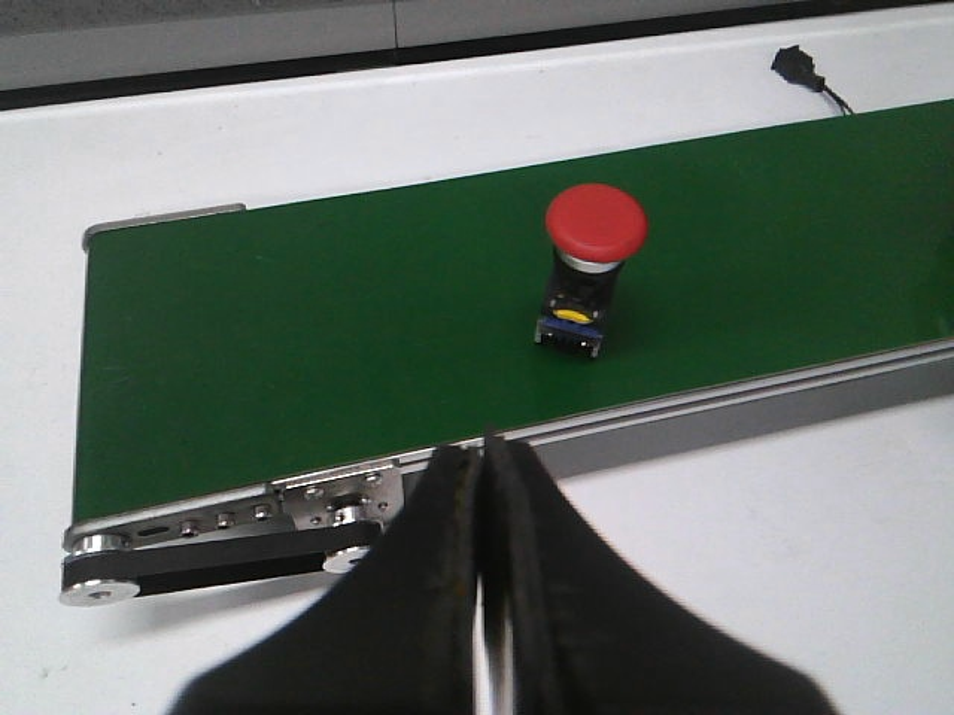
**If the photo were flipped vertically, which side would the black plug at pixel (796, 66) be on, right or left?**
right

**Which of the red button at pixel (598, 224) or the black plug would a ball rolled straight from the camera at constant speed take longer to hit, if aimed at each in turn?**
the black plug

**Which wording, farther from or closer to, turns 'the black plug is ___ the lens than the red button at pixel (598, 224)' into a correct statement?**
farther from

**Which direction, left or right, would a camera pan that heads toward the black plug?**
right

